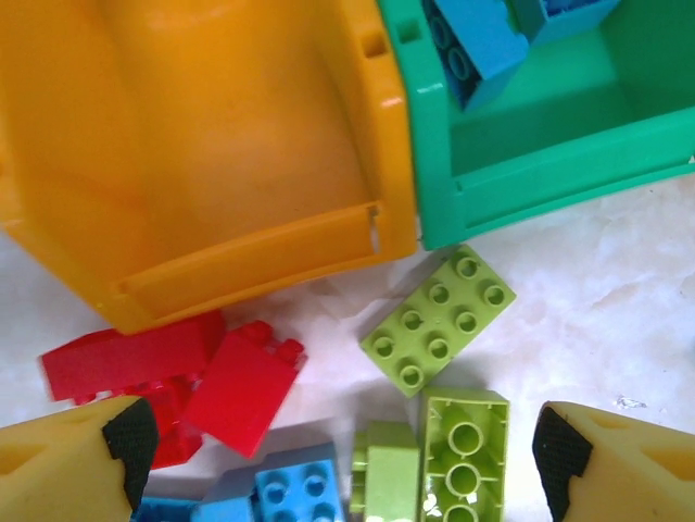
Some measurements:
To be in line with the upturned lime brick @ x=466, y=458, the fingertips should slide 0.049 meters to the right.
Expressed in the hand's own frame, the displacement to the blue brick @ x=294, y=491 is 0.019 meters to the left, 0.084 meters down and 0.044 meters forward.
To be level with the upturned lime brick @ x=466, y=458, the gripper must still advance 0.049 meters.
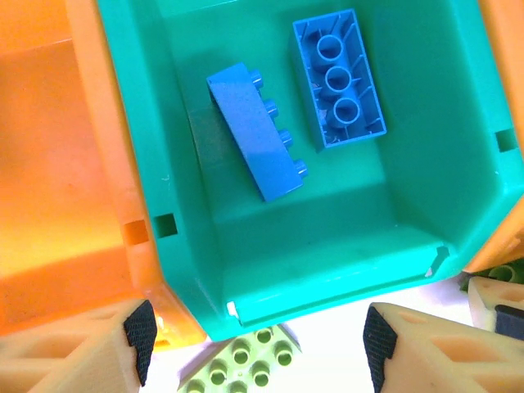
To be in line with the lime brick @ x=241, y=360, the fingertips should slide 0.009 meters to the left.
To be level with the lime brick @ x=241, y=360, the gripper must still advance 0.045 meters.
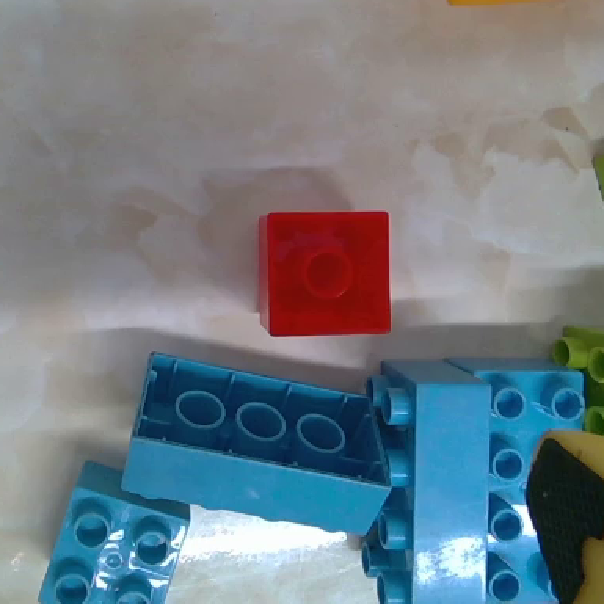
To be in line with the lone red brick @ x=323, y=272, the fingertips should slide 0.026 meters to the right.
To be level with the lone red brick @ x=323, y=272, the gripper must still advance 0.071 meters.
